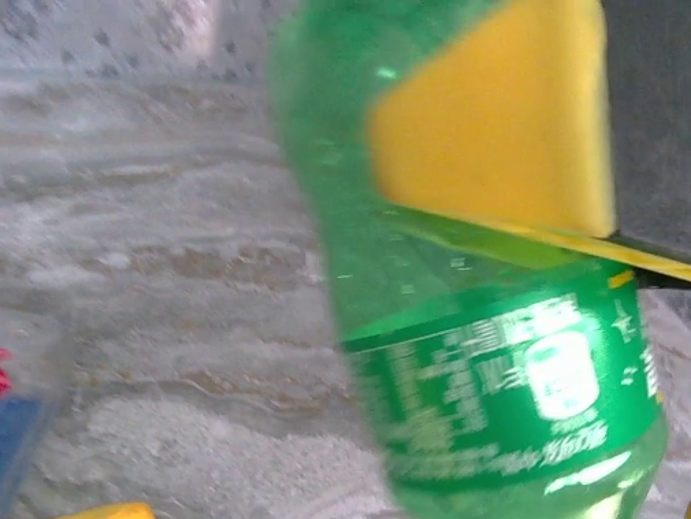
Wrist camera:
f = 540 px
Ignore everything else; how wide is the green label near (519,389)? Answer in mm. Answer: 31 mm.
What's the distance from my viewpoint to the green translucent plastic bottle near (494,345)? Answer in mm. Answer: 88 mm.
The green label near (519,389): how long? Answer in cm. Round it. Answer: 5 cm.
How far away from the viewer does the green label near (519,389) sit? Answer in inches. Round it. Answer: 4 in.
